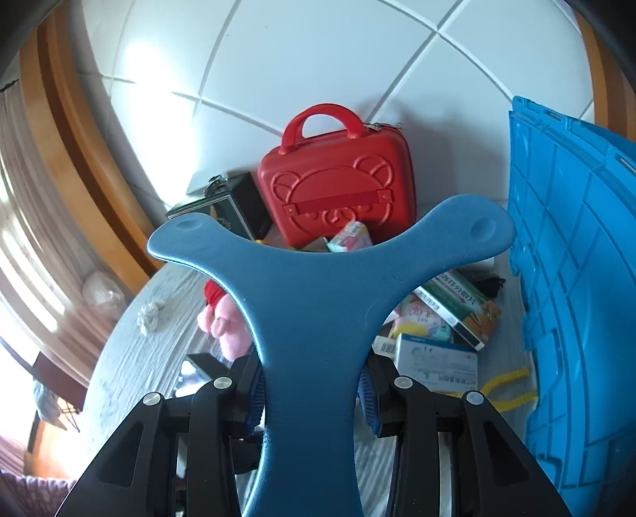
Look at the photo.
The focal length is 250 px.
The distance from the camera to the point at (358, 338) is 4 in.
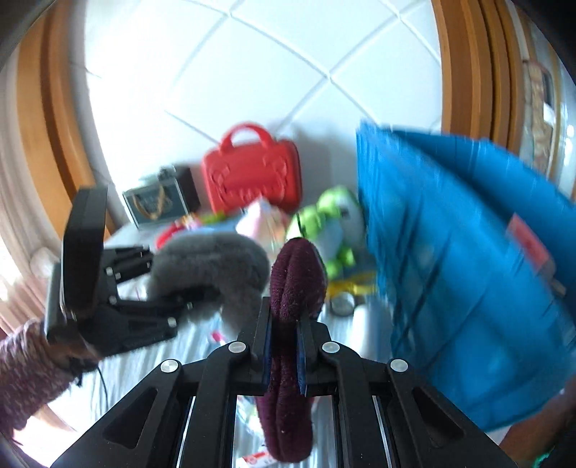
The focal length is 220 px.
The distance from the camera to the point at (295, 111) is 26 in.
